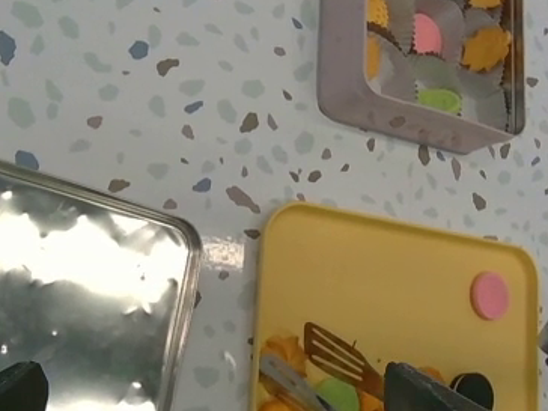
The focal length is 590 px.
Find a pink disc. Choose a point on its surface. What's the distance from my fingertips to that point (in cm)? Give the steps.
Where the fingertips would meet: pixel (212, 374), depth ≈ 14.8 cm
Pink disc: pixel (491, 291), depth ≈ 54.0 cm
Ahead = object depth - fingertip depth = 54.0 - 14.8 = 39.2 cm
Right of the fingertips ≈ 23.6 cm
Down from the fingertips ≈ -1.2 cm
Total distance = √(ahead² + right² + down²) = √(39.2² + 23.6² + (-1.2)²) = 45.8 cm
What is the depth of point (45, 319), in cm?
36.4
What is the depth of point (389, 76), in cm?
48.9
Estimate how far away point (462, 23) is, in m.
0.513
